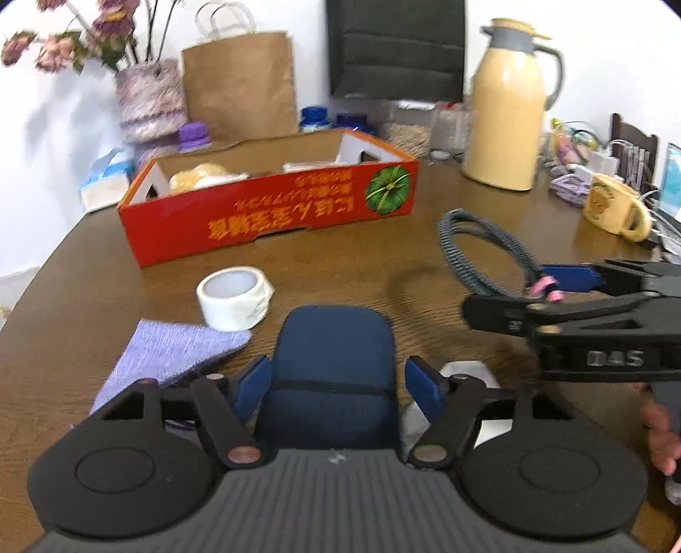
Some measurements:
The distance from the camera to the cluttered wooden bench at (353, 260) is 29.4 centimetres.
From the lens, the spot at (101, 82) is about 42.2 centimetres away.
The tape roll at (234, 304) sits 20.7 centimetres from the camera.
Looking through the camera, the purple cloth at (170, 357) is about 19.1 centimetres away.
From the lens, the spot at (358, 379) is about 14.9 centimetres away.
